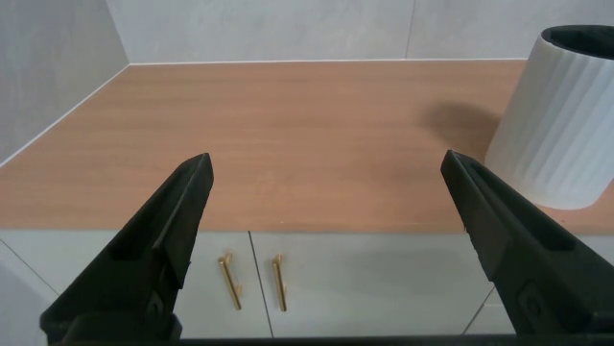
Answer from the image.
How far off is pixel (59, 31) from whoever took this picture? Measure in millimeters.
669 mm
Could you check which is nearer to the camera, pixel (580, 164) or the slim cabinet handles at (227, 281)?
pixel (580, 164)
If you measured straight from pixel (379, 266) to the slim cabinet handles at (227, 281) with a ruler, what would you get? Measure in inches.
10 in
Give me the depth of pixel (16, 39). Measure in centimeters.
58 cm
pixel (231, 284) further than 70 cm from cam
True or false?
false
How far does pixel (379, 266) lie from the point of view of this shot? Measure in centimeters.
49 cm
